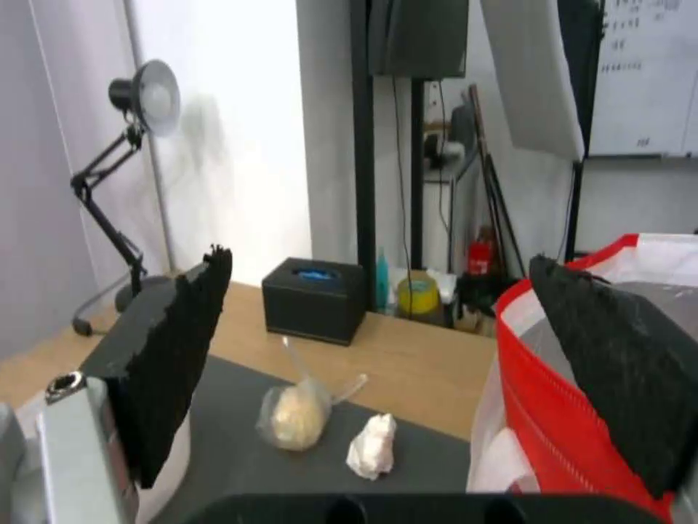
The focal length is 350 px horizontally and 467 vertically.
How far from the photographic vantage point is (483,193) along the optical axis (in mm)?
2979

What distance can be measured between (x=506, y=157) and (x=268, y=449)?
2.87 m

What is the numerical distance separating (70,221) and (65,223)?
2.0 cm

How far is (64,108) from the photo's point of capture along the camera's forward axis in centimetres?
112.1

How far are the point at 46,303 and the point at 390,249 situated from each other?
1.16 metres

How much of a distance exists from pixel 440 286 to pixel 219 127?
0.87 m

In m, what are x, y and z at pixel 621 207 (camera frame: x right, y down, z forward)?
(2.006, -0.304, 2.584)

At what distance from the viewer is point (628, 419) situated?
83 mm

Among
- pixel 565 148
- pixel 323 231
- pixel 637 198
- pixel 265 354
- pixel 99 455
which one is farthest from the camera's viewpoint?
pixel 637 198

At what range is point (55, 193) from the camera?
114.2 centimetres

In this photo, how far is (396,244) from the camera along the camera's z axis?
1.45 metres

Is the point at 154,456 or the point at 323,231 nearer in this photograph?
the point at 154,456

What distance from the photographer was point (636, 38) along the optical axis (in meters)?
2.17

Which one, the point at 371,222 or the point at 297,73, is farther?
the point at 371,222

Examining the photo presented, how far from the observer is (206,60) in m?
0.89

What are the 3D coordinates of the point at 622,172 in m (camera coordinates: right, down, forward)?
(1.970, -0.487, 2.531)

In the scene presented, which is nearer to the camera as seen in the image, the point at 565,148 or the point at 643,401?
the point at 643,401

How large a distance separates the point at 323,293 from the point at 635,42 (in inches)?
101.17

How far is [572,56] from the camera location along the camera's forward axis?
56.45 inches

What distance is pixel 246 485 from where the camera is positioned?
1.585 feet

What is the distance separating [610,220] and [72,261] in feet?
10.68

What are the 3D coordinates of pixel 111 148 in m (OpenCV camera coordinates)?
(-0.590, -0.210, 0.868)

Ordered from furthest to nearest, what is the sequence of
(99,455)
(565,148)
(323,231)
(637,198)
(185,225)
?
(637,198) > (565,148) > (185,225) > (323,231) > (99,455)
